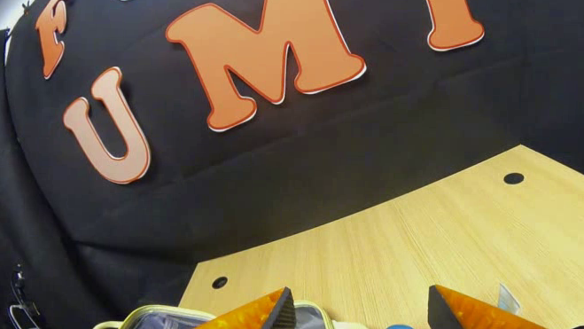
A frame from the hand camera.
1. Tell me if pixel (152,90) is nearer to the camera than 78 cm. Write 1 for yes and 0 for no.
1
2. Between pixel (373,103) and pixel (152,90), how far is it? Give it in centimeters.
Approximately 47.5 cm
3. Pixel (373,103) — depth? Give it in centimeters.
Approximately 56.1 cm
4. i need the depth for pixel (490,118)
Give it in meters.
Approximately 0.567 m
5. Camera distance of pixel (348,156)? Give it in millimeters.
Approximately 621 mm
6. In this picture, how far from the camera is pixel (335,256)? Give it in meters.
Approximately 0.593 m
